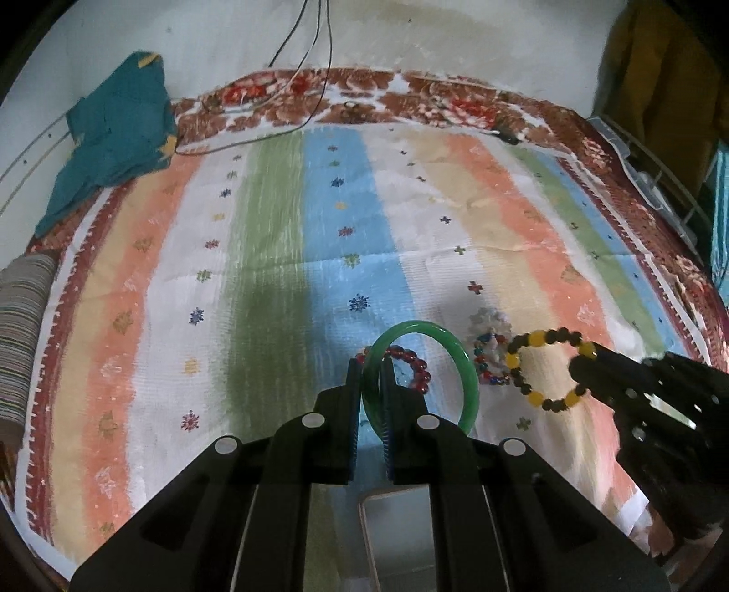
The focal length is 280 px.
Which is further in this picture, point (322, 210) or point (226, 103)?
point (226, 103)

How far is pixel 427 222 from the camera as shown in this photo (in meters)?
0.39

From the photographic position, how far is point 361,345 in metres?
0.28

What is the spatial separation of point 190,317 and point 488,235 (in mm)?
417

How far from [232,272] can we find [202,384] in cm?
14.3

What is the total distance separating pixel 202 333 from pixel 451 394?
27.2cm

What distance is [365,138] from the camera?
0.53 m

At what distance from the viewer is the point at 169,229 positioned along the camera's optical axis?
34.8cm

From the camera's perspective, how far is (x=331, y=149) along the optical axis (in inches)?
19.29

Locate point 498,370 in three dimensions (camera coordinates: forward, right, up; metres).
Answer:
(0.276, 0.141, -0.076)

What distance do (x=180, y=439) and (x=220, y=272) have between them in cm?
20.4

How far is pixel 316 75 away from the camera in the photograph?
0.65 m

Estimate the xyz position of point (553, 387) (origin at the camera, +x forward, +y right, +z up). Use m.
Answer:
(0.265, 0.216, -0.101)

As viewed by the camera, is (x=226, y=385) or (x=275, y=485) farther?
(x=226, y=385)

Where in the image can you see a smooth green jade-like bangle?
(469,369)

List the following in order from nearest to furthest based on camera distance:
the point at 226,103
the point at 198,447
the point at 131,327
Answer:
1. the point at 198,447
2. the point at 131,327
3. the point at 226,103

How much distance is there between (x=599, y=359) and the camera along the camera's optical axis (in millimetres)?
123

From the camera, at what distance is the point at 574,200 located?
51.9 cm
